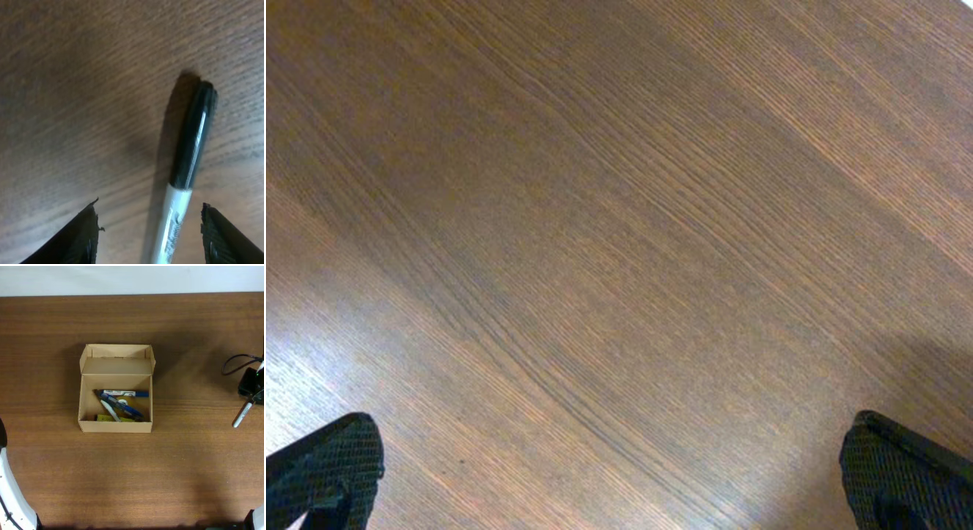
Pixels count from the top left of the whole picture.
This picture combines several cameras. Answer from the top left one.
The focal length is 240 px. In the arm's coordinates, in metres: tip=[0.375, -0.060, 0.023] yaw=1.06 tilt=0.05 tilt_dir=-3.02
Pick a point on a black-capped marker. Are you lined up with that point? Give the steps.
Black-capped marker: pixel (191, 139)
Spot straight below the gripper: (153, 172)
Offset right in the image ≈ 0.018 m
Offset up in the image ≈ 0.021 m
Image right, in the arm's axes = (cos(yaw), sin(yaw)) = (cos(1.06), sin(1.06)) = (0.489, 0.872)
Image up, in the arm's axes = (-sin(yaw), cos(yaw)) = (-0.872, 0.489)
Move = offset right × image right + offset up × image up = 0.018 × (0.489, 0.872) + 0.021 × (-0.872, 0.489) = (-0.010, 0.026) m
Goal = tip + move = (0.375, -0.060) + (-0.010, 0.026) = (0.365, -0.034) m
Distance to move = √((-0.010)² + 0.026²) = 0.028 m
Lined up (within 0.02 m)? 0.028 ≥ 0.02, so no
